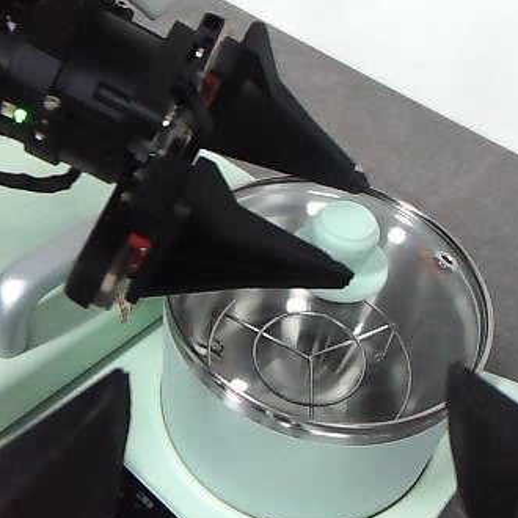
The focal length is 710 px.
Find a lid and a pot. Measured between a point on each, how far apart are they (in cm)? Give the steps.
Lid: pixel (303, 363), depth ≈ 38.2 cm
Pot: pixel (303, 399), depth ≈ 36.3 cm
Gap across the image ≈ 1.5 cm
Depth gap = 38.2 − 36.3 = 1.9 cm
Straight-line distance = √(gap across the image² + depth gap²) = √(1.5² + 1.9²) = 2.4 cm
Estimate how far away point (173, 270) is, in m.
0.266
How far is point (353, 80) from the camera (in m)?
0.773
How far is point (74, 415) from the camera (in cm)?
10.1
